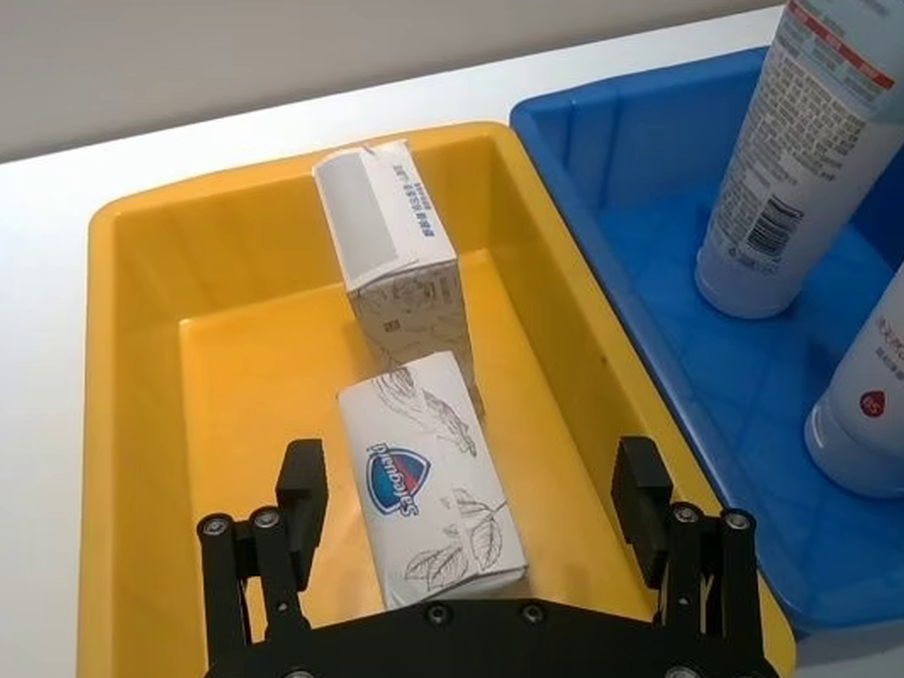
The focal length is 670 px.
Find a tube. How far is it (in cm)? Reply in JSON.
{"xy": [864, 51], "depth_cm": 20.2}
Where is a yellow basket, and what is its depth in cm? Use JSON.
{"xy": [223, 344], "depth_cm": 31.0}
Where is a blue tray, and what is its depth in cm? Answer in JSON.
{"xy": [630, 150], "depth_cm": 32.7}
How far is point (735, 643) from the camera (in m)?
0.129
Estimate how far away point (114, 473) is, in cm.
20.6
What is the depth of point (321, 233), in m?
0.300
